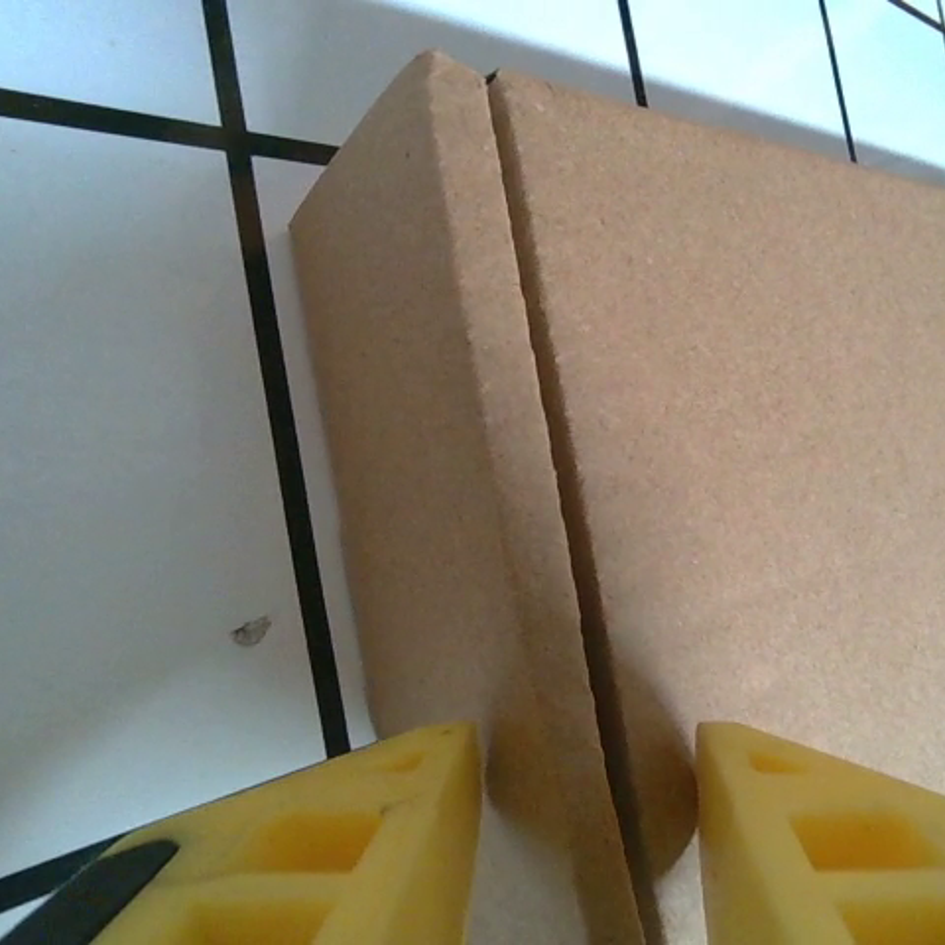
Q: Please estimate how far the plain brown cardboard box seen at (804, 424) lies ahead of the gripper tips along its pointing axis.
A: Approximately 4.4 centimetres.
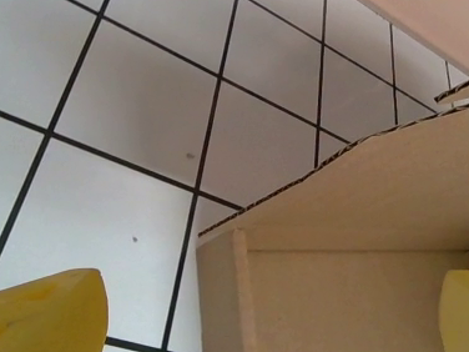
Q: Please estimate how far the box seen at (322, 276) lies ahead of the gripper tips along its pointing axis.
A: Approximately 19.7 centimetres.
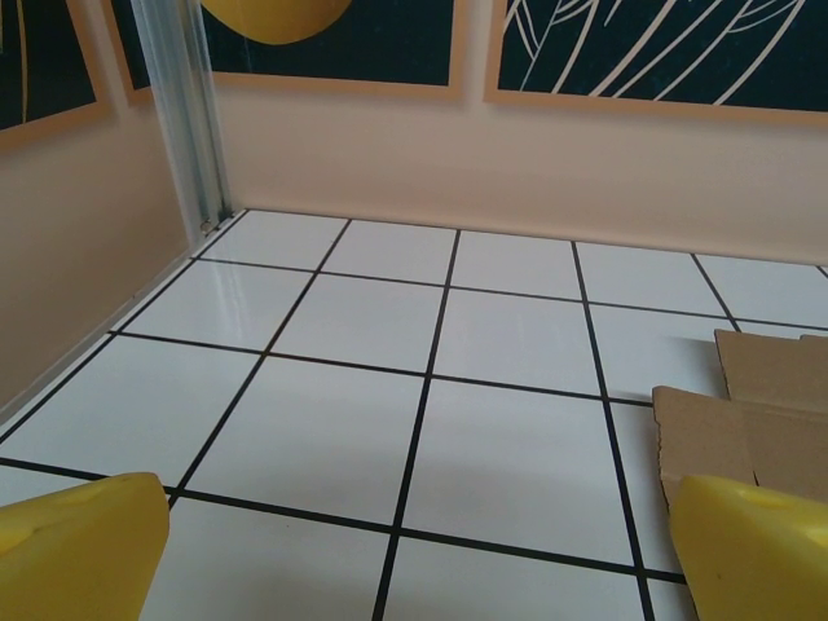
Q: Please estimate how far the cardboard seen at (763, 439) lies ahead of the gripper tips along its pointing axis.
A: Approximately 13.2 centimetres.
